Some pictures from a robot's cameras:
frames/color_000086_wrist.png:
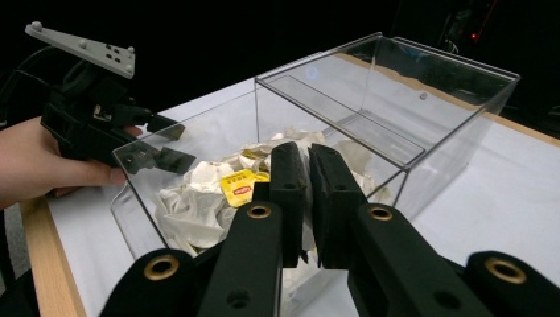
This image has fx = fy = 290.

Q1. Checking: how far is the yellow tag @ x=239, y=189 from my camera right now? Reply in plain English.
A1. Approximately 22.8 cm.

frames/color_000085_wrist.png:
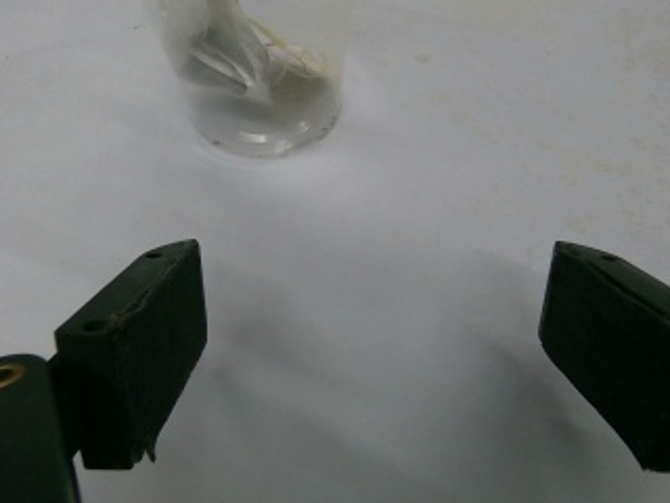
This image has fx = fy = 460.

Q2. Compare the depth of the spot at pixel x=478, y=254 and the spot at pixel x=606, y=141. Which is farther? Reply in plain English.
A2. The spot at pixel x=606, y=141 is farther.

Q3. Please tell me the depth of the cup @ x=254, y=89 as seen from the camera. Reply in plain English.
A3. 13.3 cm.

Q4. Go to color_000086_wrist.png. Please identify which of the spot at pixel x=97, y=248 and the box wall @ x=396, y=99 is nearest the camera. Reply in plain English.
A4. The spot at pixel x=97, y=248 is nearer.

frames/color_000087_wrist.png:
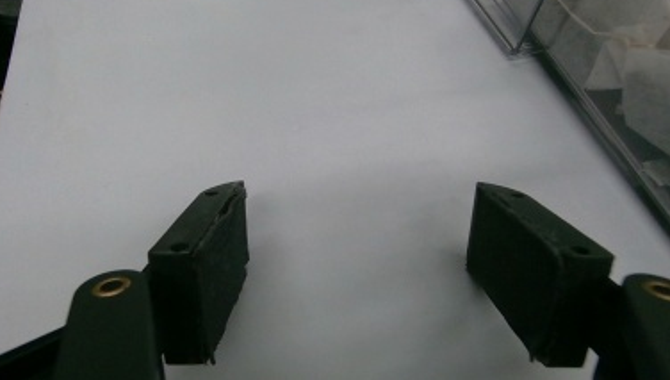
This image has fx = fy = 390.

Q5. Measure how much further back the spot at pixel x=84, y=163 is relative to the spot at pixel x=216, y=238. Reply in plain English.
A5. About 5.2 cm further away.

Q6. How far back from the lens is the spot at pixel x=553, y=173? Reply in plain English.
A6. Maybe 12.4 cm.

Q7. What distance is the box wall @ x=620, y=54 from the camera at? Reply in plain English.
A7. 11.3 cm from the camera.

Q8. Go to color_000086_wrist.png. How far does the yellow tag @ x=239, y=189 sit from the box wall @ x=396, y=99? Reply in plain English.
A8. They're about 24.4 cm apart.

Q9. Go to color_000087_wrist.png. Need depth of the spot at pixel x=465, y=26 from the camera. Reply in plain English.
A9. It's about 15.9 cm away.

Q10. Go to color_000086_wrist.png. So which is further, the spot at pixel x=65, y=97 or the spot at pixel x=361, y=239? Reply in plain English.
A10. The spot at pixel x=65, y=97 is the farther one.

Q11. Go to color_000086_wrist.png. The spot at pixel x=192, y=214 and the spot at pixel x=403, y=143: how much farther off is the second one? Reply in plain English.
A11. That's about 13.9 cm.

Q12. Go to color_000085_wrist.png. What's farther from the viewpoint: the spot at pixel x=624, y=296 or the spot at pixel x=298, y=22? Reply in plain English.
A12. The spot at pixel x=298, y=22, I'd say.

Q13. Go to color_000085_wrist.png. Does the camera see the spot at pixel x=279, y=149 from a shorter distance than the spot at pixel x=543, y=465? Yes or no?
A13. No.

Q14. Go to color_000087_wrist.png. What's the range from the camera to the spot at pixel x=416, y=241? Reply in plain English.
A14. I'd say 11.2 cm.

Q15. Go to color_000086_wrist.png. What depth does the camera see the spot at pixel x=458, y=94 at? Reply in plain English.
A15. Estimated at 30.0 cm.

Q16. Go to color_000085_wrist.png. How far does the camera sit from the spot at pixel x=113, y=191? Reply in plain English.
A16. Somewhere near 13.5 cm.

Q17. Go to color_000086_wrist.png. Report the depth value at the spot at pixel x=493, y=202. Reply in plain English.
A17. Approximately 29.1 cm.

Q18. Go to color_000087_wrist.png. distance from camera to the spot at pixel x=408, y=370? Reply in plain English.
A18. The spot at pixel x=408, y=370 sits about 9.5 cm away.

